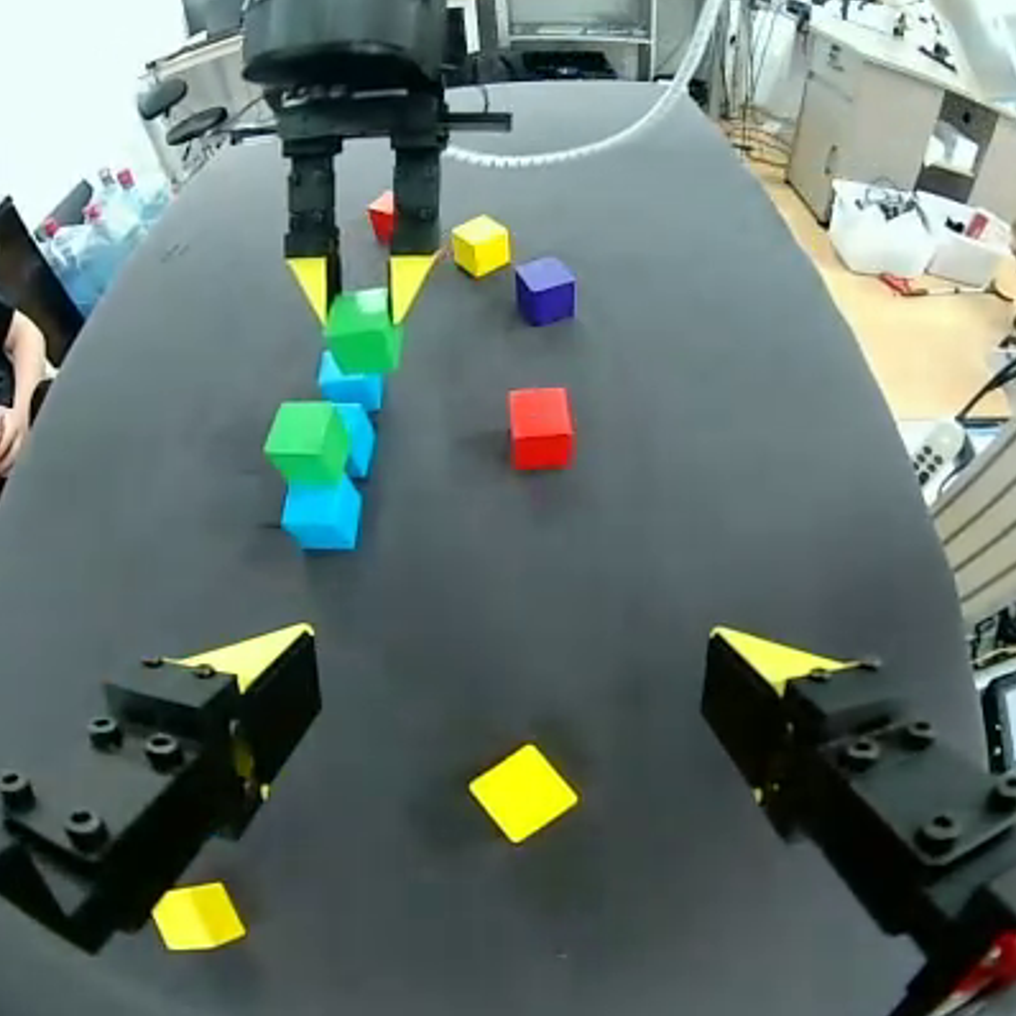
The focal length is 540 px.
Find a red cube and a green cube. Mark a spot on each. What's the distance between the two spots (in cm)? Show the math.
Red cube: at (539, 414), depth ≈ 27.3 cm
Green cube: at (307, 442), depth ≈ 23.6 cm
Gap across the image ≈ 10.9 cm
Depth gap = 27.3 - 23.6 = 3.7 cm
Straight-line distance = sqrt(gap across the image^2 + depth gap^2) = sqrt(10.9^2 + 3.7^2) = 11.5 cm
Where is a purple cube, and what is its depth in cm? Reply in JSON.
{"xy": [545, 287], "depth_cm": 32.9}
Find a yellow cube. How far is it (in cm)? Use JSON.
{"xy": [522, 792], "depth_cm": 17.2}
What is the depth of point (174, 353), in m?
0.372
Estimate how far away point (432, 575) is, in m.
0.258
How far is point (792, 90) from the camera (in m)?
1.832
